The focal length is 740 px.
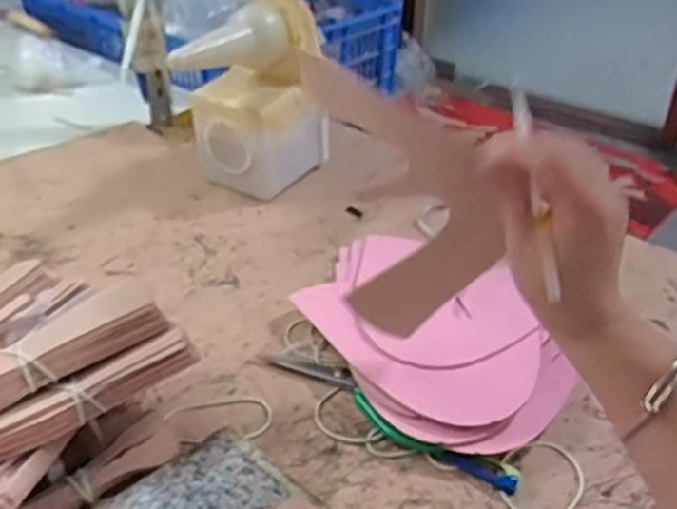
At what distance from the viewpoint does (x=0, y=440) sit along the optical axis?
48.8 centimetres

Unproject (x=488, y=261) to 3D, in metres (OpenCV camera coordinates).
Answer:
(0.098, 0.004, 0.480)

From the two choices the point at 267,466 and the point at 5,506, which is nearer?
the point at 5,506

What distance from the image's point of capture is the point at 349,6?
1.262 meters

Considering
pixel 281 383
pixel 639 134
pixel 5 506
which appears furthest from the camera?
pixel 639 134

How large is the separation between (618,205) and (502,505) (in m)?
0.241

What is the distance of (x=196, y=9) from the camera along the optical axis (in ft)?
3.671

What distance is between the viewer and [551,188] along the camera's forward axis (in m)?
0.386

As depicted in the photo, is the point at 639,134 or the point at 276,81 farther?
the point at 639,134

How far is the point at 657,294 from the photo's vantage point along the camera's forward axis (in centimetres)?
72.7

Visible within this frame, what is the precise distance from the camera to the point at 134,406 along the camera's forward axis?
586mm

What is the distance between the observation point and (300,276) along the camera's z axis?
2.411 feet

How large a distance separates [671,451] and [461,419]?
0.189m

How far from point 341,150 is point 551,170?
1.758 ft

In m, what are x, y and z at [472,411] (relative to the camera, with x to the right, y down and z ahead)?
(0.100, 0.117, 0.548)

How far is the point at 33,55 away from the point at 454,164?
0.790m

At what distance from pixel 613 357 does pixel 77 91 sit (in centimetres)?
87.0

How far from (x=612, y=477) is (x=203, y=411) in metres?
0.315

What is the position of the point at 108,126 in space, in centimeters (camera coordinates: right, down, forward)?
(-29.5, -16.5, 96.1)

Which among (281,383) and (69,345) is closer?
(69,345)

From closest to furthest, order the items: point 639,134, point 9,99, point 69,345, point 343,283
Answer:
point 69,345, point 343,283, point 9,99, point 639,134

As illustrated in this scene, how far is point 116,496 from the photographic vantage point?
1.635 ft

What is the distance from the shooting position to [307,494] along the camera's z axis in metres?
0.504
